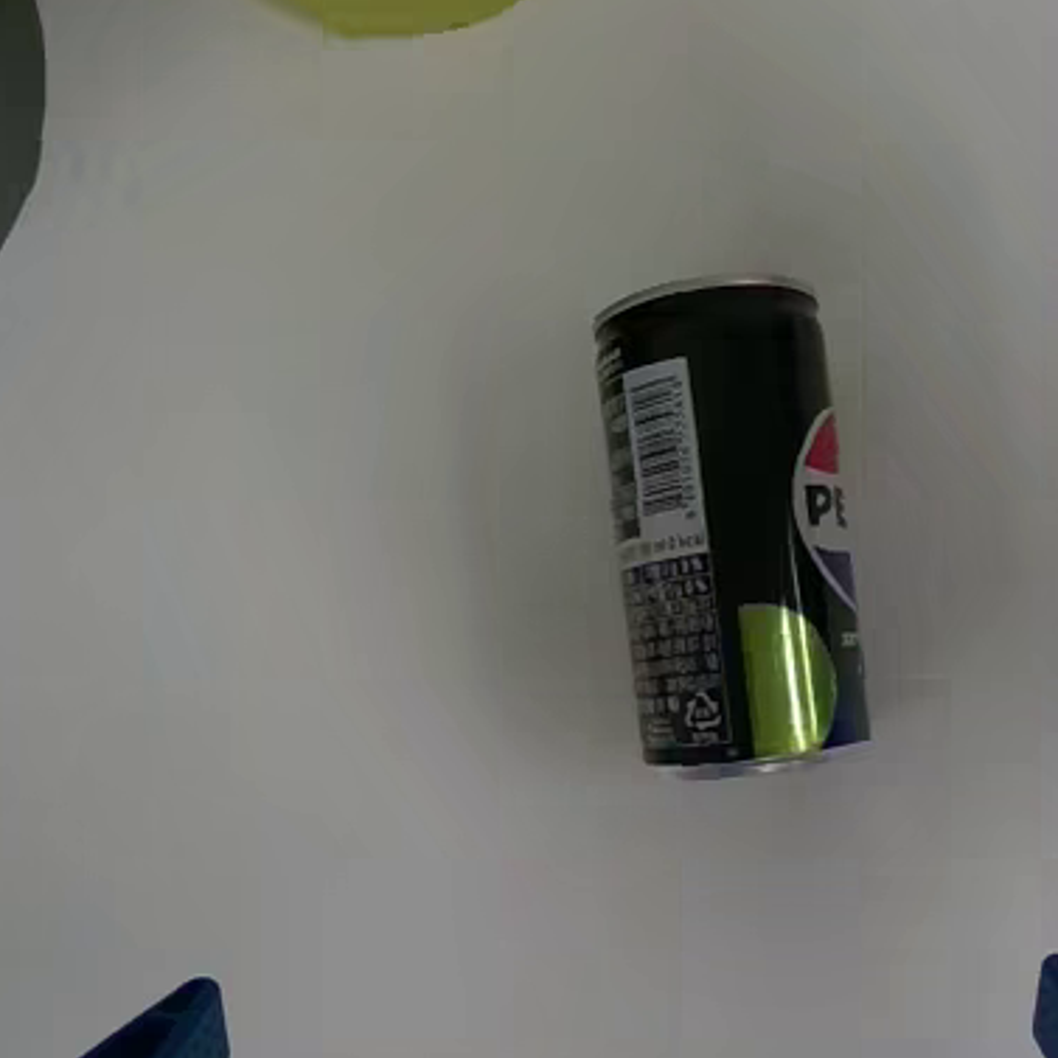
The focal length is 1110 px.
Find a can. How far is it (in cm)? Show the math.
Position in the image: (733, 540)
Edges: (700, 278), (762, 771)
Apparent span = √((762 - 700)² + (771 - 278)²) = 497 px
True span ≈ 10.3 cm
Depth = focal length × true span / apparent span = 1110 × 10.3 / 497 = 23.0 cm
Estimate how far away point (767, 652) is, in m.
0.228
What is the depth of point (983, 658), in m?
0.266
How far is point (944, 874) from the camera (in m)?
0.271
